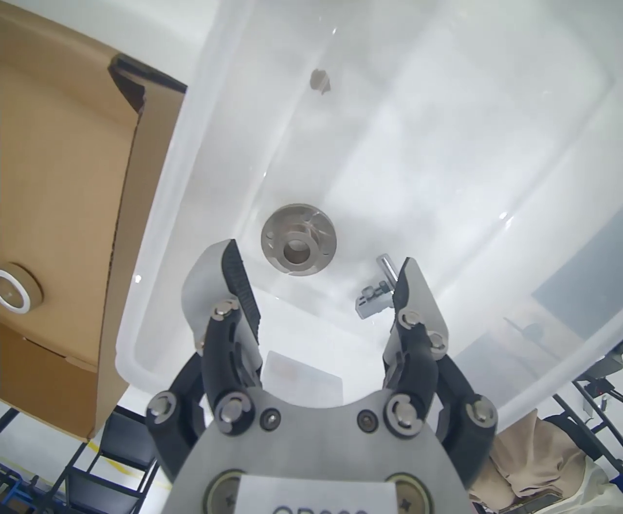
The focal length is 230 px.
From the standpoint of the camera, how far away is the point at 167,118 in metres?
0.103

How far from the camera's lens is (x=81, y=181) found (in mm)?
164

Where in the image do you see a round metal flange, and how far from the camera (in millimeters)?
(297,240), 164 millimeters

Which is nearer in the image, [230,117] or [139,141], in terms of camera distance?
[139,141]

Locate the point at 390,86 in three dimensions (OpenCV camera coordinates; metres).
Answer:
(0.047, -0.102, 0.135)

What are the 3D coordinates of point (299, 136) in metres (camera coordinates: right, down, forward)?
(-0.007, -0.078, 0.148)

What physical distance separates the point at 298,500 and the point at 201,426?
0.143 ft

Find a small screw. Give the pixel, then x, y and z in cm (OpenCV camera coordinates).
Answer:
(320, 81), at (0.6, -10.5, 13.4)

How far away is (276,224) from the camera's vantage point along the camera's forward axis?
0.536 feet

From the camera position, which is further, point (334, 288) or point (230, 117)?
point (334, 288)

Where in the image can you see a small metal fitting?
(372, 296)

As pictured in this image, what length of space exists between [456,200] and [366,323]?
0.125m

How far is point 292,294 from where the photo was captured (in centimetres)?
20.3

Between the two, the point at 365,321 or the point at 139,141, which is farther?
the point at 365,321

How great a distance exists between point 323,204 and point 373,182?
37mm

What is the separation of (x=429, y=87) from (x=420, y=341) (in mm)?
145

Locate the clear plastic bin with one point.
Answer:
(438, 145)

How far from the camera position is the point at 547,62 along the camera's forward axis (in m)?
0.122

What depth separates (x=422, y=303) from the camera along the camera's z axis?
0.329 feet

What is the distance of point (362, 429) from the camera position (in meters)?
0.061

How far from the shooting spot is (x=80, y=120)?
145mm
